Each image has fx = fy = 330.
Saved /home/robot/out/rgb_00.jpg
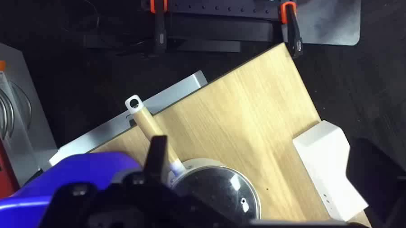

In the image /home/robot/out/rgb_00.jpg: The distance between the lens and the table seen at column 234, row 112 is 617 mm.
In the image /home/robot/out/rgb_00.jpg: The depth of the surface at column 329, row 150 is 598 mm.
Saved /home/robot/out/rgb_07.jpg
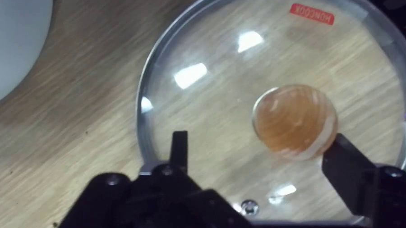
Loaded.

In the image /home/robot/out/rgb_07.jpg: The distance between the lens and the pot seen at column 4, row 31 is 171 mm.
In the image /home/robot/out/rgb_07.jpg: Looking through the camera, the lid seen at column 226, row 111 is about 207 mm away.
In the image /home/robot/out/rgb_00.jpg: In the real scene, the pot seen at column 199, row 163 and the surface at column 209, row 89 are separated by 137 mm, point to point.
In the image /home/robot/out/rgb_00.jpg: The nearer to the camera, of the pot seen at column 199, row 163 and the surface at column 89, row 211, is the surface at column 89, row 211.
